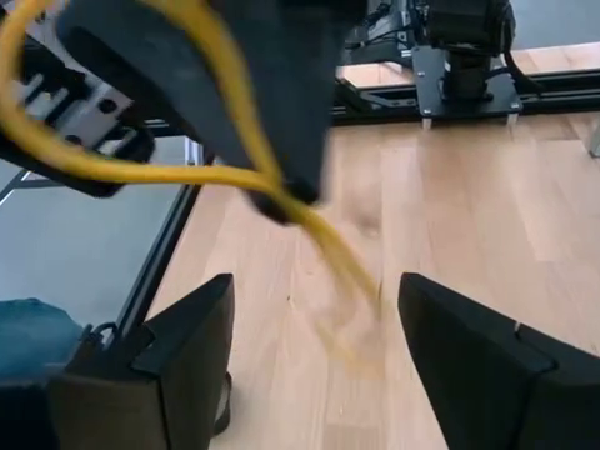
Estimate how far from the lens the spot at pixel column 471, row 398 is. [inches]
It's about 3.0 in away.

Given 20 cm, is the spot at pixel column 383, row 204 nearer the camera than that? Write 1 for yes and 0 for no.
0

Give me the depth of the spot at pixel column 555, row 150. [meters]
Approximately 0.492 m.

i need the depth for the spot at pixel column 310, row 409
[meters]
About 0.324 m.

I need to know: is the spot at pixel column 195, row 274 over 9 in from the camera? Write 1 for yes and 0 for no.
1

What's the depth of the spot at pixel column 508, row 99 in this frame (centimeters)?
Its depth is about 53.8 cm.

